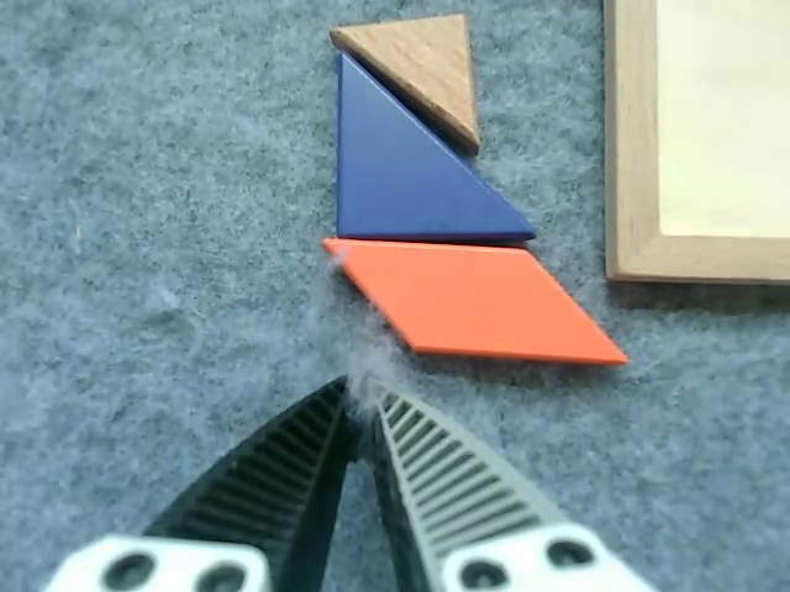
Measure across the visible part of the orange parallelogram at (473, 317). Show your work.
True span ~ 2.5 cm
Edge pixels: (471, 356), (479, 246)
Span in pixels = sqrt((479 - 471)**2 + (356 - 246)**2) = 110 px
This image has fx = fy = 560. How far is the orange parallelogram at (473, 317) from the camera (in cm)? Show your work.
Depth = focal length * true span / span in pixels = 560 * 2.5 / 110 = 12.7 cm
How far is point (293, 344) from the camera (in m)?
0.136
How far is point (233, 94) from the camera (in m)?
0.144
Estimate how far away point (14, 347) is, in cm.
14.0
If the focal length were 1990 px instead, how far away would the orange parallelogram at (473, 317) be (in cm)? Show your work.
Depth = focal length * true span / span in pixels = 1990 * 2.5 / 110 = 45.2 cm
